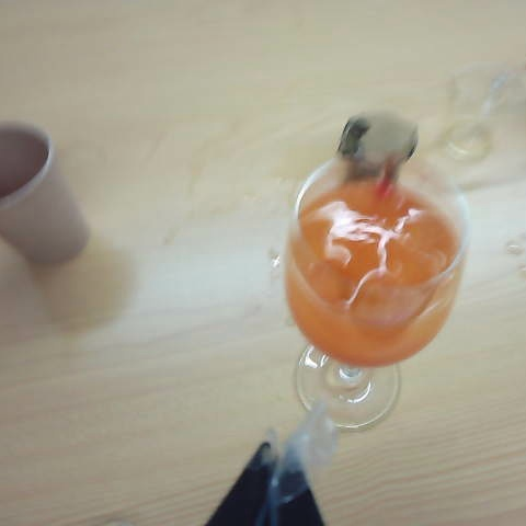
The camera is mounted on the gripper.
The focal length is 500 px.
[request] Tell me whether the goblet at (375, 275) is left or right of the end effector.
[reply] Right.
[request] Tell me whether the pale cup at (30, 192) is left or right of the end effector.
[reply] Left.
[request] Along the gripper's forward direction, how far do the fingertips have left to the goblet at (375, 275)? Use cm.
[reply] 10.2 centimeters.
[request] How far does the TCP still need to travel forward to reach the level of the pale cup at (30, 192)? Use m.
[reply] 0.239 meters.
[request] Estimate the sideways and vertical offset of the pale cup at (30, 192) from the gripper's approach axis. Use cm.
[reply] Left by 18.3 centimeters / down by 3.7 centimeters.
